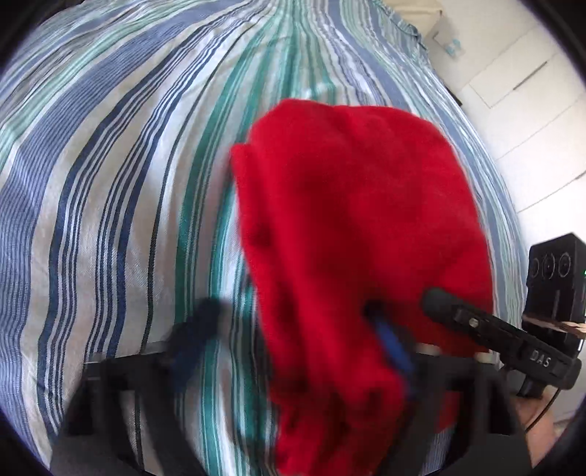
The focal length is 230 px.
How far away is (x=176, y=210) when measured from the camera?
97 millimetres

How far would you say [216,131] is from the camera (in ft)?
0.40

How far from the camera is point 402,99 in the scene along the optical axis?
0.28m

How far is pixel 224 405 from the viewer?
0.247 feet

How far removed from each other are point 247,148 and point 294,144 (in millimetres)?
27

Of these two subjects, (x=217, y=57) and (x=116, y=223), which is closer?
(x=116, y=223)

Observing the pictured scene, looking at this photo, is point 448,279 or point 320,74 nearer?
point 448,279

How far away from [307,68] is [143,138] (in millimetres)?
188

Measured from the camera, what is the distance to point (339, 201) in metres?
0.10

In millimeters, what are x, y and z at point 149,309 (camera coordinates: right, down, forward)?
(-58, 28, 80)

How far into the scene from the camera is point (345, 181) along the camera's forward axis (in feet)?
0.33

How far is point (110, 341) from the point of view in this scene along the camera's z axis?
6.8cm

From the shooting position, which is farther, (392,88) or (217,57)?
(392,88)

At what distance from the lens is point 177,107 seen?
0.12 m

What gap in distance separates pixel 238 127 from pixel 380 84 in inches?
11.00

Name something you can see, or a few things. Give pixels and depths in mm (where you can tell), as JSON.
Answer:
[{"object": "striped bedspread", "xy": [110, 190], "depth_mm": 86}, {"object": "red cloth", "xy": [352, 227]}]

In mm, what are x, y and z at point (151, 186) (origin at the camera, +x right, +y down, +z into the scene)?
(-69, -28, 96)

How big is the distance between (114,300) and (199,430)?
68mm
